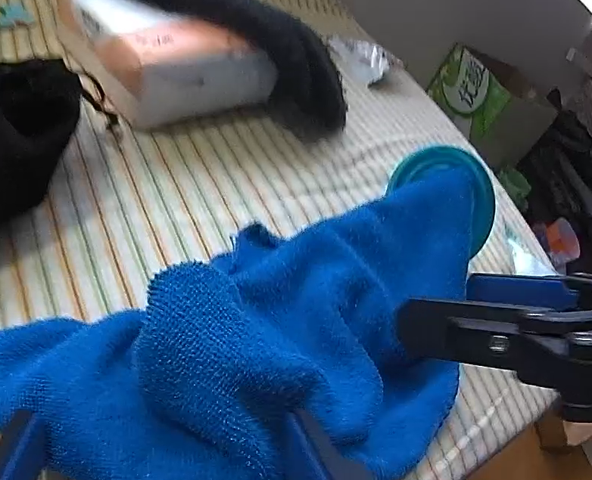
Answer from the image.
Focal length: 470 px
Distance of the spot at (x=76, y=403) from camera < 8 in?
Yes
Work out how much farther the spot at (x=148, y=152) lies from the camera than the spot at (x=227, y=312) does. Give it in inches.
3.8 in
How far is the spot at (x=457, y=475) from me, looking through this camera? Give it in inches.
6.5 in
Compute the depth difference, the spot at (x=377, y=89) minus the spot at (x=312, y=217). Give it in inches.
5.1 in
The spot at (x=69, y=30) is how far from the camera? Give it in inches.
8.4 in
Any idea how far the spot at (x=227, y=312) is from the spot at (x=76, y=403)? Give it in inches.
1.7 in
The spot at (x=148, y=152) and the spot at (x=377, y=89): distance? Give it in inches.
8.3 in
